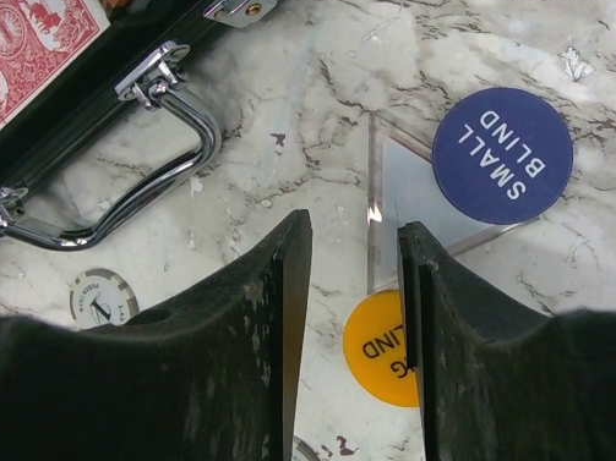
Query: need distance the silver latch seen at [250, 1] to the yellow BIG BLIND button seen at [375, 351]
(in m) Return JSON.
Result: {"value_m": 0.141}
Query: Distance of the blue SMALL BLIND button seen at [502, 143] relative to the silver handle seen at [154, 87]? (in m) Return JSON.
Result: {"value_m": 0.126}
Query: Ignore everything else; how wide is the blue SMALL BLIND button seen at [502, 143]? (in m) Return JSON.
Result: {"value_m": 0.047}
Query: Depth check: which is nearer the camera, the yellow BIG BLIND button seen at [375, 351] or the silver latch seen at [250, 1]? Return JSON.
Result: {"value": "silver latch"}
